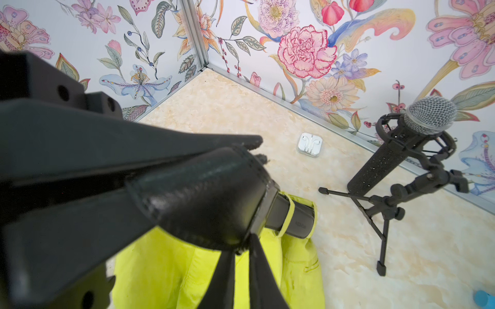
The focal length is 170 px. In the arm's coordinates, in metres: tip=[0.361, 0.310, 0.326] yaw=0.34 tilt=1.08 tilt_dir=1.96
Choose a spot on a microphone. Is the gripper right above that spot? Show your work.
Microphone: pixel (428, 117)
Spot straight below the gripper: (256, 271)
Offset right in the image ≈ 0.248 m
Offset up in the image ≈ 0.157 m
Image right, in the arm's axes = (cos(yaw), sin(yaw)) = (cos(0.34), sin(0.34)) = (0.943, 0.333)
Image up, in the arm's axes = (-sin(yaw), cos(yaw)) = (-0.333, 0.943)
Move = offset right × image right + offset up × image up = 0.248 × (0.943, 0.333) + 0.157 × (-0.333, 0.943) = (0.182, 0.231) m
New position = tip + move = (0.361, 0.310) + (0.182, 0.231) = (0.543, 0.541) m
Length of the move = √(0.182² + 0.231²) = 0.294 m
Lined up (within 0.02 m)? 0.294 ≥ 0.02, so no
